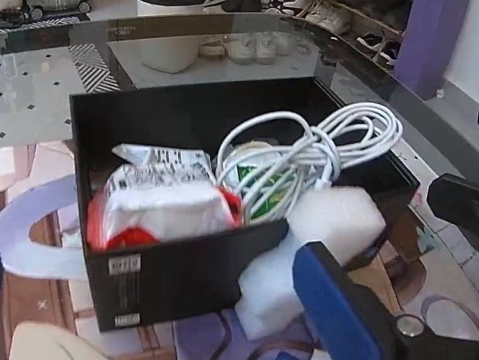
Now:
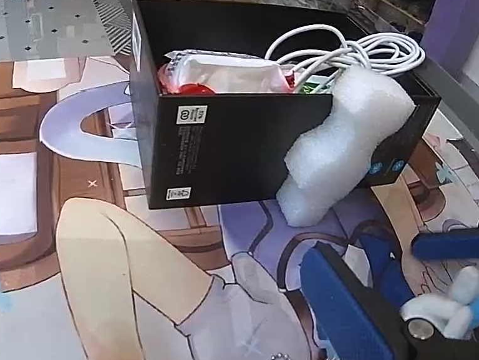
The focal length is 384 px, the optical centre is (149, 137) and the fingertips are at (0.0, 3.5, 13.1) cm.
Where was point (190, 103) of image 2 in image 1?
[121, 255]
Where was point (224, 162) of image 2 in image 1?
[170, 292]
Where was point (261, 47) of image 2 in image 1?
[214, 139]
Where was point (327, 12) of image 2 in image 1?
[292, 79]
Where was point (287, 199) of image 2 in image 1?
[245, 318]
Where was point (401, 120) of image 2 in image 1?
[364, 243]
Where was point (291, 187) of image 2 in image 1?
[247, 310]
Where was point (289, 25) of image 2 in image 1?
[246, 110]
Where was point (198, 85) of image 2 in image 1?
[129, 229]
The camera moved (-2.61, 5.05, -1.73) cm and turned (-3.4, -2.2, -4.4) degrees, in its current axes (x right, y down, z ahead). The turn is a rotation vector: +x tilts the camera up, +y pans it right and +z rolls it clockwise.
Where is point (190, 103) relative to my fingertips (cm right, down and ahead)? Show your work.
Match in image 1: (121, 255)
Lens distortion: small
With the camera's turn undone = (121, 255) rotated by (3.4, 2.2, 4.4) degrees = (128, 228)
Parallax in y = 228 - 103 = 125 px
Pixels from centre = 228 - 137 = 91 px
Depth = (focal length * move down - pixels from centre * move ahead) / parallax = (384 * 5.05 - 91 * (-1.73)) / 125 = (1939.2 - (-157.43)) / 125 = 2096.63 / 125 = 16.8 cm
Right of the camera = (x - centre x) * depth / focal length = (190 - 149) * 16.8 / 384 = 1.8 cm
Down from the camera = (y - centre y) * depth / focal length = (103 - 137) * 16.8 / 384 = -1.5 cm
From the fingertips = (right, down, depth) - fingertips = (1.8, -1.5, 16.8) - (0.0, 3.5, 13.1) = (1.8, -5.0, 3.7) cm
If I closed now, would that point be between the fingertips? no
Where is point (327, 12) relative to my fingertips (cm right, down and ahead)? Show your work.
Match in image 1: (292, 79)
Lens distortion: too large to triangulate
Depth ~ 26.5 cm
Right of the camera ~ 13.9 cm
Down from the camera ~ -9.8 cm
From the fingertips = (right, down, depth) - fingertips = (13.9, -9.8, 26.5) - (0.0, 3.5, 13.1) = (13.9, -13.3, 13.4) cm
If I closed now, would that point be between the fingertips? no
